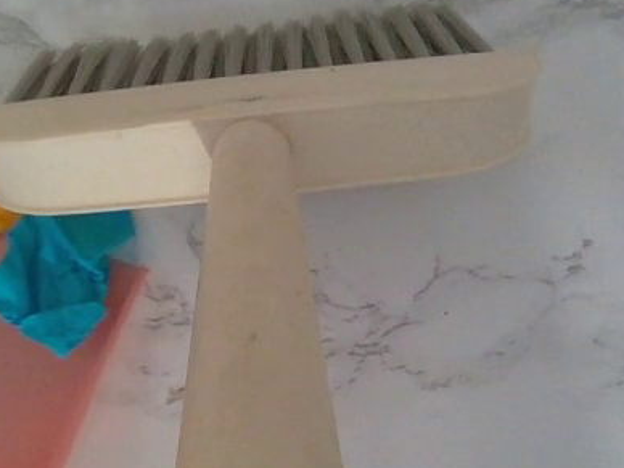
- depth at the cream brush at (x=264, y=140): 6.1 inches
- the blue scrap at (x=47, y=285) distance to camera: 8.3 inches
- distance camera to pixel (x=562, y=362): 9.1 inches
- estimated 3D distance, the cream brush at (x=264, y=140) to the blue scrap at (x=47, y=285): 4.1 inches
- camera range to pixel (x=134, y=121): 6.3 inches
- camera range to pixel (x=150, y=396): 9.0 inches
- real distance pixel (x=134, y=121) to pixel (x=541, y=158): 6.0 inches
